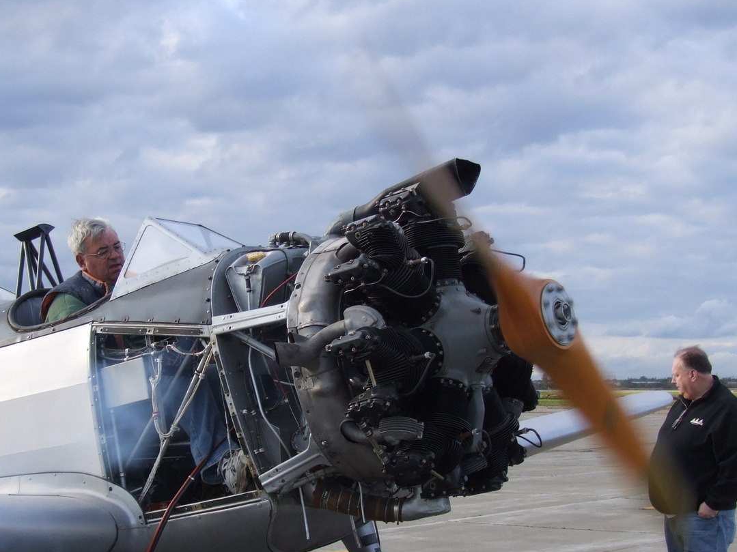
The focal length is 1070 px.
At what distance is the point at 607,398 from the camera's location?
15.3ft

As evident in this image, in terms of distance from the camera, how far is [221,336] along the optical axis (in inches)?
184

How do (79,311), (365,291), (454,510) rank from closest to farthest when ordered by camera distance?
(365,291) < (79,311) < (454,510)

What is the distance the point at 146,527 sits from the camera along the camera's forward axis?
186 inches

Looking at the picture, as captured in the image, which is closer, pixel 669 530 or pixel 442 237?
pixel 442 237

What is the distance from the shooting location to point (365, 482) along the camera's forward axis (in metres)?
4.42

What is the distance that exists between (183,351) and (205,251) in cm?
52

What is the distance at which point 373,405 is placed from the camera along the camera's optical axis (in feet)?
13.4

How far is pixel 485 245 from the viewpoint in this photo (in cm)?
426

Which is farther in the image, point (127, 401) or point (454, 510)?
point (454, 510)

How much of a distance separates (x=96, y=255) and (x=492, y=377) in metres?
2.45

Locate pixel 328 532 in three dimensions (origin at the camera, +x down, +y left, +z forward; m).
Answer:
(1.28, 0.20, 5.27)

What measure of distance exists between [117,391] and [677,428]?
345 centimetres

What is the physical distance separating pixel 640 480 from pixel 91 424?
255cm

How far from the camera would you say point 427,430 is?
4187mm

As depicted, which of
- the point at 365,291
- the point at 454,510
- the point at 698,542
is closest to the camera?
the point at 365,291

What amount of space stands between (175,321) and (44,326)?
2.87 feet

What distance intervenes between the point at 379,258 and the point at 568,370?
94 cm

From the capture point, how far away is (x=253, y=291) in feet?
15.8

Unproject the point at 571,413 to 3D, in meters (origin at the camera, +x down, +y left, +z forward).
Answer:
(0.71, -1.04, 5.58)

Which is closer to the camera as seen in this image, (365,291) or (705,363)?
(365,291)

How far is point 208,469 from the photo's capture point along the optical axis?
4.85 m

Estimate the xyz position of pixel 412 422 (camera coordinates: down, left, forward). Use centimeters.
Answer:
(56, -17, 413)
